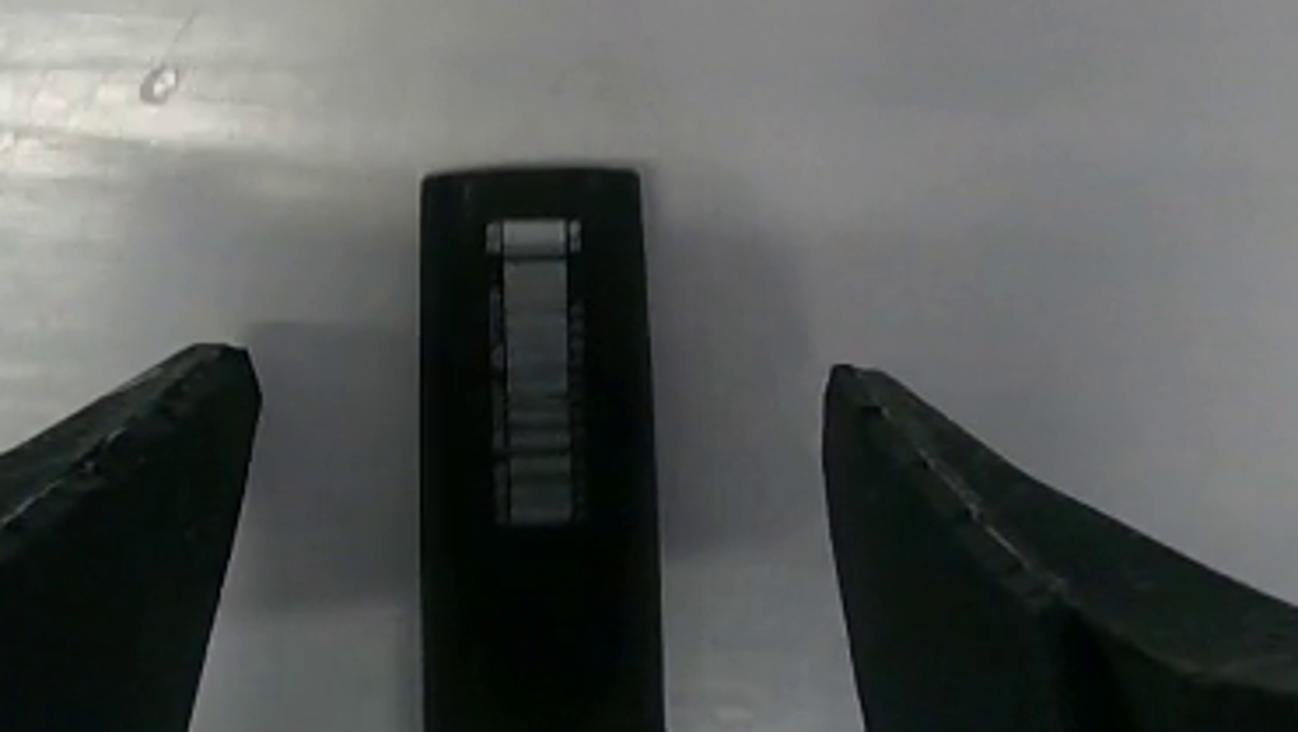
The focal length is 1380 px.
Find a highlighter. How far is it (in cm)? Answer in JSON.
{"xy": [540, 523], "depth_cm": 14.5}
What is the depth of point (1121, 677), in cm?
6.8
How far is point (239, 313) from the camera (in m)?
0.153
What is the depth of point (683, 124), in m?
0.157
